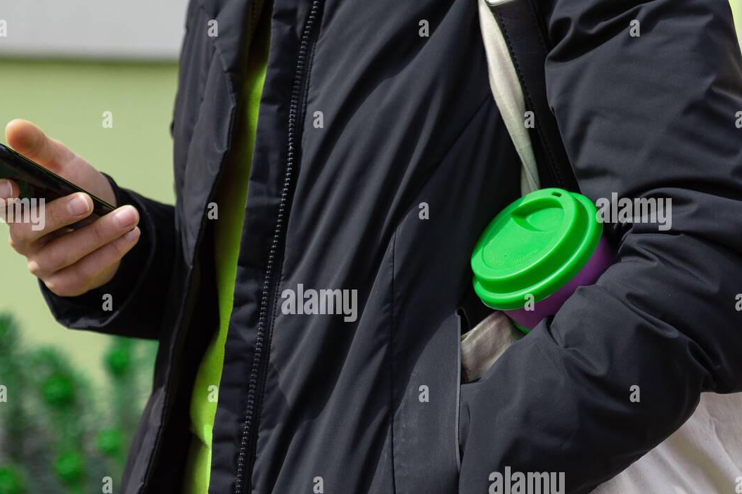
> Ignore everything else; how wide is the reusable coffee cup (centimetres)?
A gripper closing on the reusable coffee cup needs an opening of about 9.1 cm.
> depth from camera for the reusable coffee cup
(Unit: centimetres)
The reusable coffee cup has a depth from the camera of 81.9 cm.
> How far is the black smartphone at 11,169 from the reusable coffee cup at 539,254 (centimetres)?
The estimated distance from the reusable coffee cup at 539,254 to the black smartphone at 11,169 is 35.6 cm.
